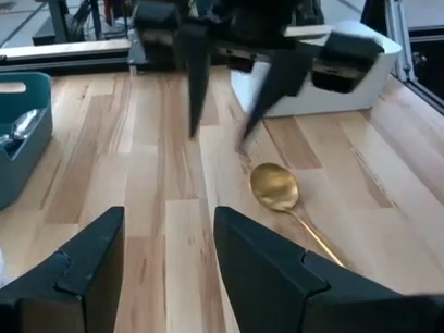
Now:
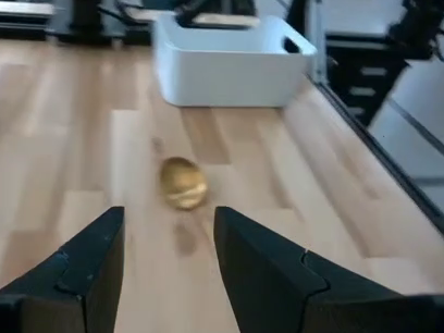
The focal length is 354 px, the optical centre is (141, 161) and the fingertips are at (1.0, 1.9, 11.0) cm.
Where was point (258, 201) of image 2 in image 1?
[354, 201]
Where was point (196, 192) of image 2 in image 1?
[289, 195]
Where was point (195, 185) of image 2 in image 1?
[287, 189]
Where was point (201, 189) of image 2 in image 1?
[294, 192]
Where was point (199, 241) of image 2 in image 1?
[299, 240]
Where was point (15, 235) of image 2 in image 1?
[128, 241]
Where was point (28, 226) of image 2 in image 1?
[136, 233]
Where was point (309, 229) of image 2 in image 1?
[416, 226]
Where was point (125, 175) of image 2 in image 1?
[217, 184]
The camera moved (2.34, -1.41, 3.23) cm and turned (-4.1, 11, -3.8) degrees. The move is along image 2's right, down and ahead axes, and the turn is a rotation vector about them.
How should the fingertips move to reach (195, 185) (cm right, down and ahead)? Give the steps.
In image 1: (287, 189)
Lens distortion: small, but there's too little parallax to triangulate reliably
Depth ~ 34.7 cm
Right of the camera = (x - centre x) * depth / focal length = (195 - 141) * 34.7 / 354 = 5.3 cm
Down from the camera = (y - centre y) * depth / focal length = (185 - 161) * 34.7 / 354 = 2.4 cm
Offset = (right, down, depth) - fingertips = (5.3, 2.4, 34.7) - (1.0, 1.9, 11.0) = (4.3, 0.5, 23.7) cm
Would closing now pinch that exact spot? no
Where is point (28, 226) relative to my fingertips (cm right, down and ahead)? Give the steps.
In image 1: (136, 233)
Lens distortion: small
Without the rotation = (136, 233) rotated by (4.1, -11, 3.8) degrees = (63, 205)
Shift in x = 63 - 28 = 35 px
Pixels from centre = 63 - 141 = -78 px
Depth = (focal length * move right - pixels from centre * move ahead) / shift = (354 * 2.34 - (-78) * 3.23) / 35 = (828.36 - (-251.94)) / 35 = 1080.3 / 35 = 30.9 cm
Right of the camera = (x - centre x) * depth / focal length = (28 - 141) * 30.9 / 354 = -9.9 cm
Down from the camera = (y - centre y) * depth / focal length = (226 - 161) * 30.9 / 354 = 5.7 cm
Offset = (right, down, depth) - fingertips = (-9.9, 5.7, 30.9) - (1.0, 1.9, 11.0) = (-10.9, 3.8, 19.9) cm
Would closing now pinch that exact spot? no
